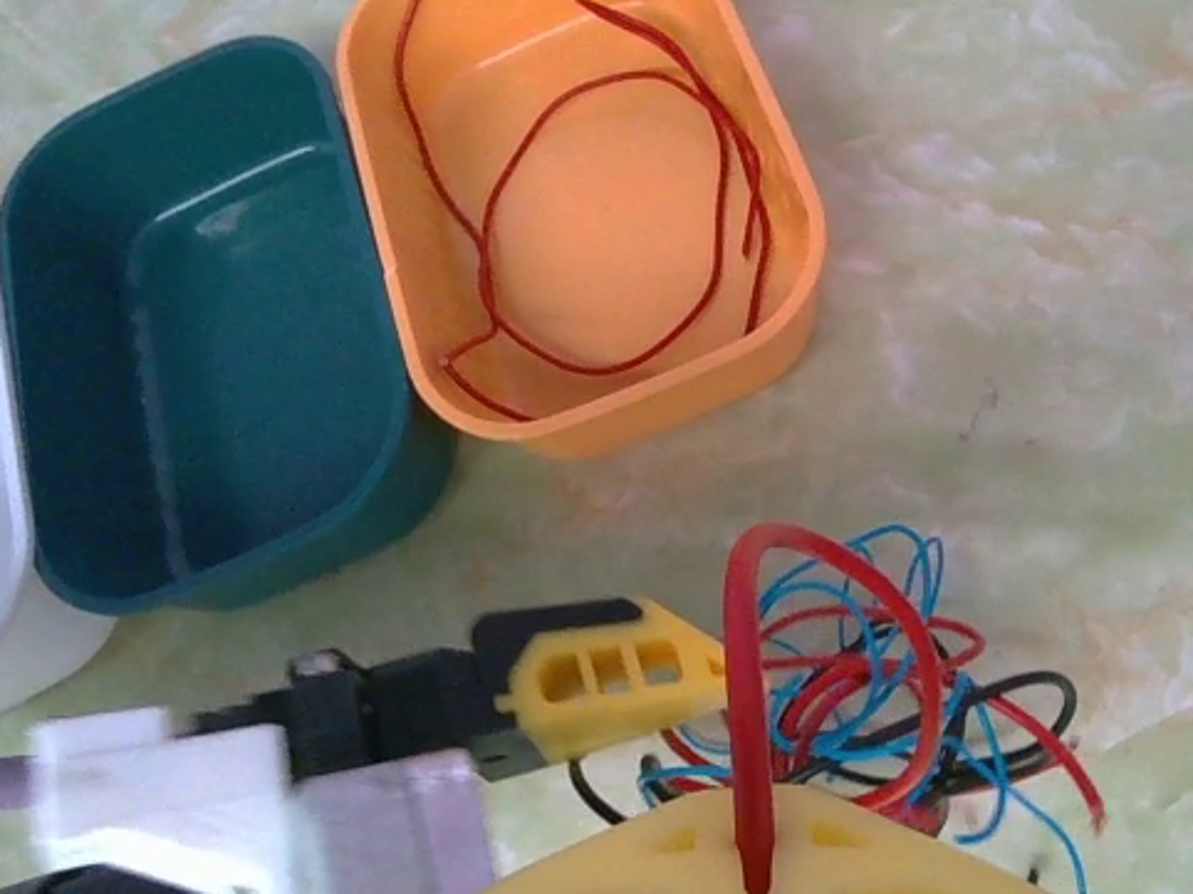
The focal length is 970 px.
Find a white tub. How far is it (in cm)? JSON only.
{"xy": [13, 642], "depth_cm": 36.5}
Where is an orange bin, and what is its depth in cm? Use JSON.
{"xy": [600, 241], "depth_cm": 43.1}
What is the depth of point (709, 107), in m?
0.432
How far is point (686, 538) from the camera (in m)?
0.386
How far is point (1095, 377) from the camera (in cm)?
37.4
